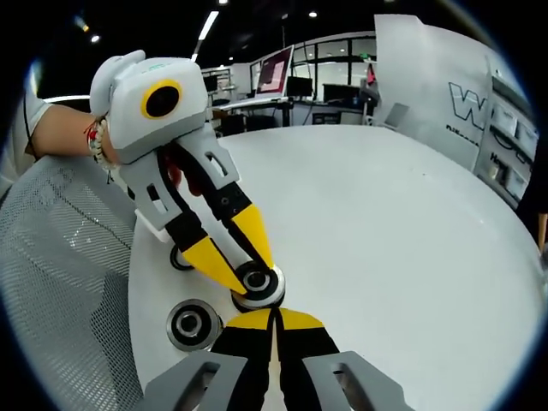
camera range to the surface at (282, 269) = 157 millimetres.
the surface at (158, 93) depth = 72 millimetres.
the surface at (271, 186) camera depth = 270 millimetres.
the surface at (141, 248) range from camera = 174 millimetres.
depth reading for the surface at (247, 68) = 3825 millimetres.
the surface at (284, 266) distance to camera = 159 millimetres.
